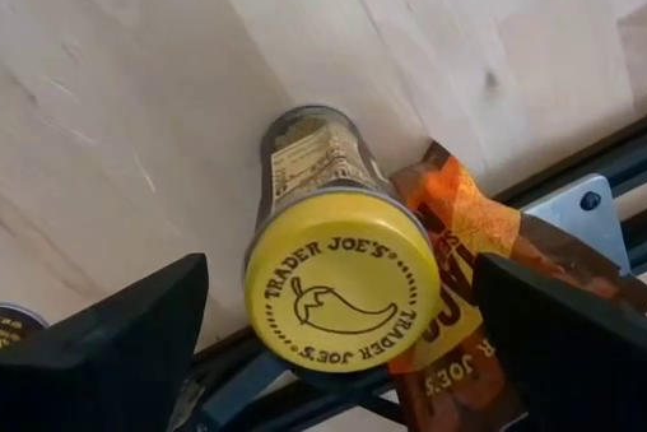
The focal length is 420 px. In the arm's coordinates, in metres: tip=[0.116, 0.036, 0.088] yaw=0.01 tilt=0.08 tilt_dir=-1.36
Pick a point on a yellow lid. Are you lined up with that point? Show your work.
Yellow lid: pixel (340, 286)
Spot straight below the gripper: (345, 272)
Gap right in the image ≈ -0.002 m
Gap up in the image ≈ 0.001 m
Image right, in the arm's axes = (cos(yaw), sin(yaw)) = (cos(0.01), sin(0.01)) = (1.000, 0.010)
Image up, in the arm's axes = (-sin(yaw), cos(yaw)) = (-0.010, 1.000)
Move = gap right * image right + gap up * image up = -0.002 * (1.000, 0.010) + 0.001 * (-0.010, 1.000) = (-0.002, 0.001) m
Target = tip + move = (0.116, 0.036) + (-0.002, 0.001) = (0.114, 0.037) m
Length of the move = sqrt((-0.002)^2 + 0.001^2) = 0.002 m
Lined up (within 0.02 m)? 0.002 < 0.02, so yes
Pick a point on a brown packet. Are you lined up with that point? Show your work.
Brown packet: pixel (460, 398)
Spot straight below the gripper: (345, 272)
Gap right in the image ≈ 0.039 m
Gap up in the image ≈ -0.049 m
Image right, in the arm's axes = (cos(yaw), sin(yaw)) = (cos(0.01), sin(0.01)) = (1.000, 0.010)
Image up, in the arm's axes = (-sin(yaw), cos(yaw)) = (-0.010, 1.000)
Move = gap right * image right + gap up * image up = 0.039 * (1.000, 0.010) + (-0.049) * (-0.010, 1.000) = (0.039, -0.049) m
Target = tip + move = (0.116, 0.036) + (0.039, -0.049) = (0.155, -0.013) m
Length of the move = sqrt(0.039^2 + (-0.049)^2) = 0.063 m
Lined up (within 0.02 m)? 0.063 >= 0.02, so no
